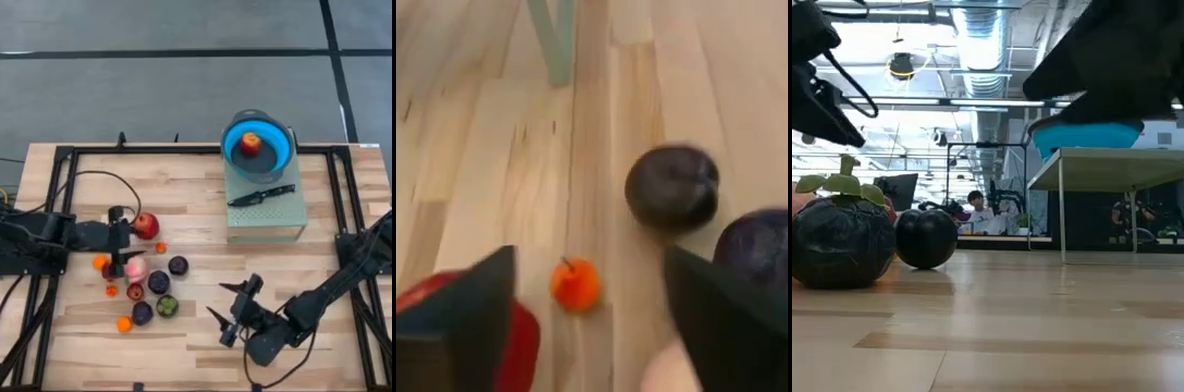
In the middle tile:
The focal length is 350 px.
Quick one: depth of the small orange fruit at (x=575, y=285), in cm? Answer: 20.7 cm.
Jaw opening for the small orange fruit at (x=575, y=285), in cm? Answer: 3.1 cm.
